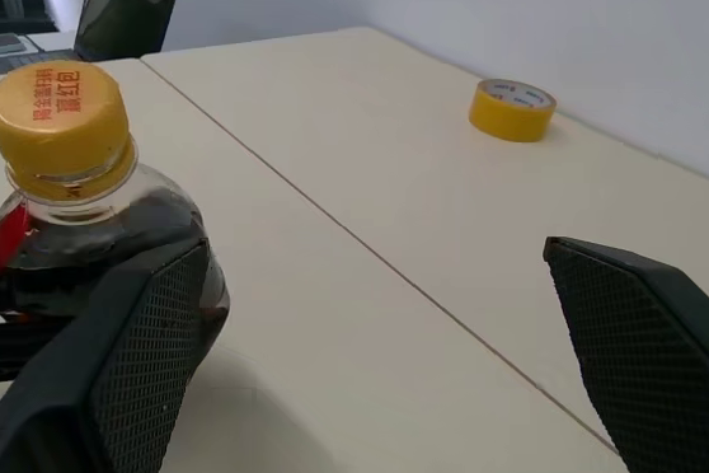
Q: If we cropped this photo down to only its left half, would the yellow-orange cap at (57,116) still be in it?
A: Yes
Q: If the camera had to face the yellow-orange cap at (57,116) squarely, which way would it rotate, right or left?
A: Left
